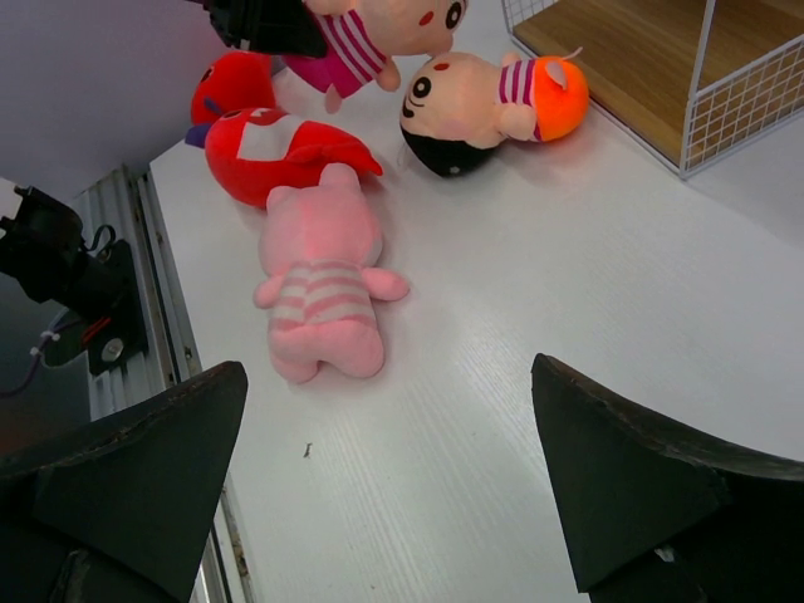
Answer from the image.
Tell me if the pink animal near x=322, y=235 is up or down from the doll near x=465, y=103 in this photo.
down
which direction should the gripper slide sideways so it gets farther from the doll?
left
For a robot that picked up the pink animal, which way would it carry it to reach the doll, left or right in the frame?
right
